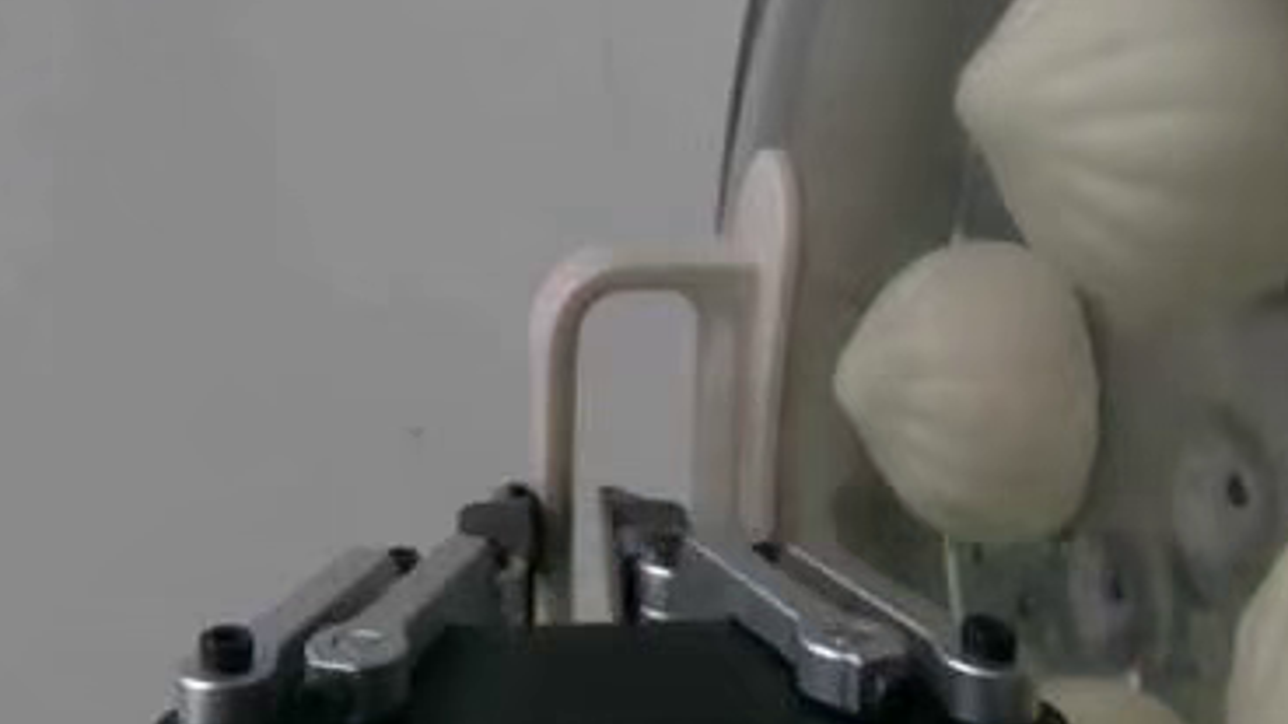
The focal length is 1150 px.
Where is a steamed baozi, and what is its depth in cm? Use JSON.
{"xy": [964, 368], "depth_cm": 27.5}
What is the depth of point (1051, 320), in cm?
27.0
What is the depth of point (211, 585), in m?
0.54
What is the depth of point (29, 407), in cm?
53.2
